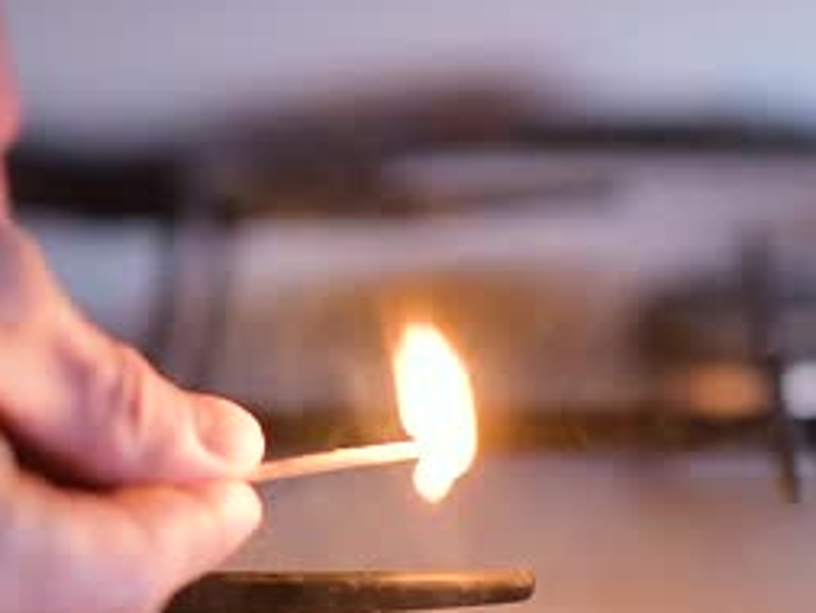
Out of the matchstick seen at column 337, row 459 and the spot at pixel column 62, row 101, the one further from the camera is the spot at pixel column 62, row 101.
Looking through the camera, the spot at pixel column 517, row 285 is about 0.86 metres away.
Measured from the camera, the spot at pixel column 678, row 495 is 0.74 metres away.
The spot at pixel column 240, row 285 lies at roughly 0.84 metres from the camera.
